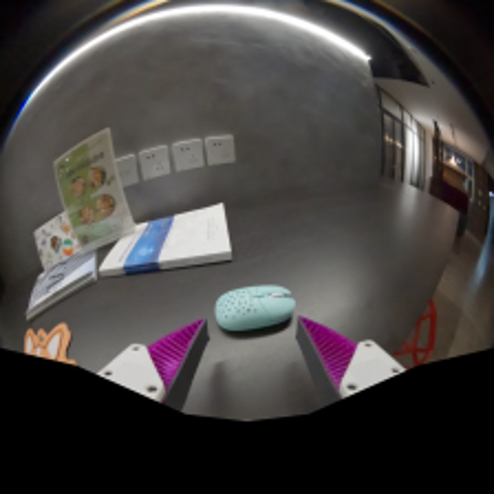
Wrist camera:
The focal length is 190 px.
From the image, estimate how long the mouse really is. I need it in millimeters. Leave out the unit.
93

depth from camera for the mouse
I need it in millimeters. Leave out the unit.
220

